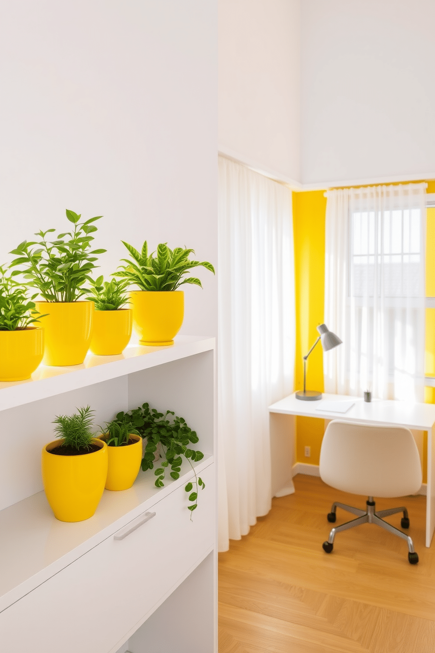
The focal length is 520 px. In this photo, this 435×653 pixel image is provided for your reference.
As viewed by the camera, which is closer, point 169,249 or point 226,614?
point 169,249

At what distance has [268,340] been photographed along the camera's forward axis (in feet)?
11.5

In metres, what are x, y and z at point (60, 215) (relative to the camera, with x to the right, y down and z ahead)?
(-0.42, -0.29, 1.37)

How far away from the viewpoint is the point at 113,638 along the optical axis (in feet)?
3.97

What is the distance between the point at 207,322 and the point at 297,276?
2.26 meters

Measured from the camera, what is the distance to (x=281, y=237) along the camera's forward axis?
368 centimetres

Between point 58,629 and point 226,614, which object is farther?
point 226,614

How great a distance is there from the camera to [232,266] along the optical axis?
2988 mm

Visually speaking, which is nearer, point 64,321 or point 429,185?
point 64,321

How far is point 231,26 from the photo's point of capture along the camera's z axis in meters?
2.89

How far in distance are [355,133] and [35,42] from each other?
297cm

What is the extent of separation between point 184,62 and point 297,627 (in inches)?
94.3

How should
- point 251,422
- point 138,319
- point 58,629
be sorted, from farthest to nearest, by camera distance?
point 251,422 > point 138,319 > point 58,629

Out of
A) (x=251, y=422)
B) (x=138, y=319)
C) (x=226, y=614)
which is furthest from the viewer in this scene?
(x=251, y=422)

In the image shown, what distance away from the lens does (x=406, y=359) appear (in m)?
3.72

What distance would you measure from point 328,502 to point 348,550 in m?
0.66

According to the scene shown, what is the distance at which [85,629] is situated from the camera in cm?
111

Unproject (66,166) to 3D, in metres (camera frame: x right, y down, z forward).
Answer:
(-0.40, -0.43, 1.38)

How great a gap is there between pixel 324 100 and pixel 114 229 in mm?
2910

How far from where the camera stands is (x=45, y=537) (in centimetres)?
110

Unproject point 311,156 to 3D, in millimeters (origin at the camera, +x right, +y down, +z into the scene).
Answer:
(718, -1288, 3930)

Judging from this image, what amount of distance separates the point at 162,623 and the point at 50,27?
182cm

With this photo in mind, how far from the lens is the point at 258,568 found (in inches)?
110
